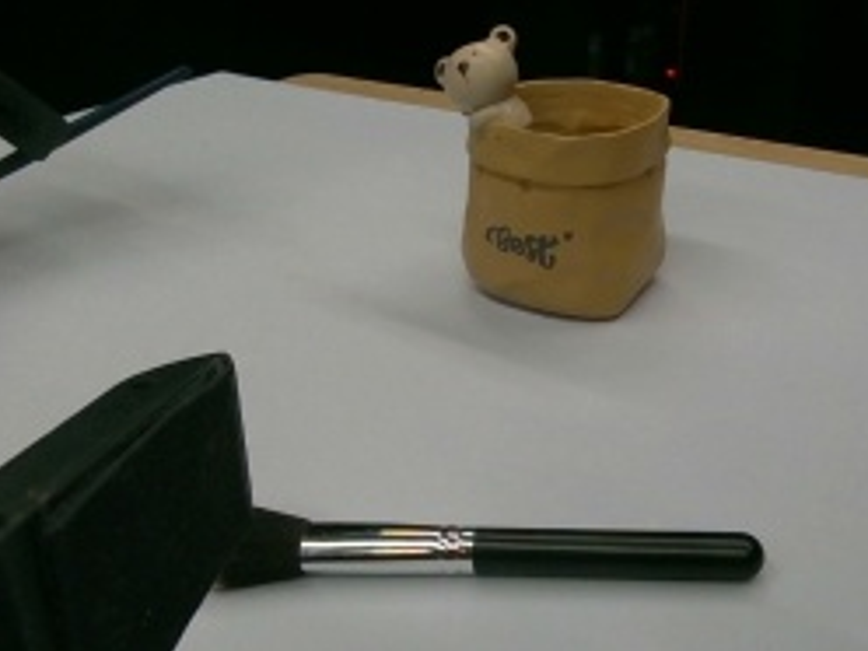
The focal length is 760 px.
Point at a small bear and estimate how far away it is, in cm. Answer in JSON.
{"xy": [484, 82], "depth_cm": 27.1}
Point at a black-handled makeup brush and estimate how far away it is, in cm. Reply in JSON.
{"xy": [540, 551], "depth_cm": 19.4}
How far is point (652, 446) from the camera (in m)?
0.24
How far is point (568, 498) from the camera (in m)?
0.22
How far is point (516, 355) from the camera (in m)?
0.29
